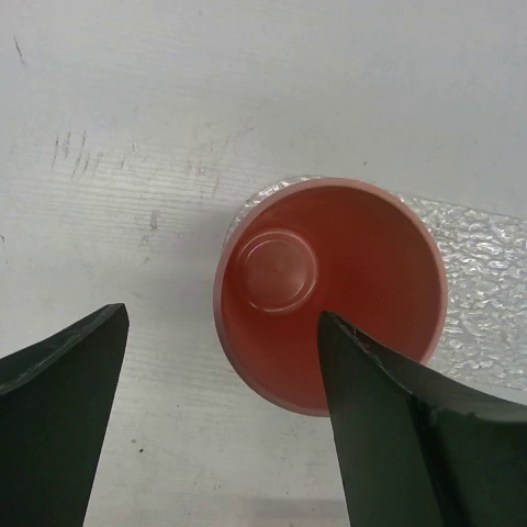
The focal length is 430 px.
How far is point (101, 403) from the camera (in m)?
0.125
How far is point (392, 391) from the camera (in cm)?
7.9
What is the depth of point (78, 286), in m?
0.280
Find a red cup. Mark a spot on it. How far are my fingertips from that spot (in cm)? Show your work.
Where the fingertips would meet: pixel (220, 318), depth ≈ 14.9 cm
Red cup: pixel (331, 244), depth ≈ 25.4 cm
Forward = object depth - fingertip depth = 25.4 - 14.9 = 10.5 cm
Right of the fingertips ≈ 6.1 cm
Down from the fingertips ≈ -3.1 cm
Straight-line distance = sqrt(forward^2 + right^2 + down^2) = sqrt(10.5^2 + 6.1^2 + (-3.1)^2) = 12.5 cm
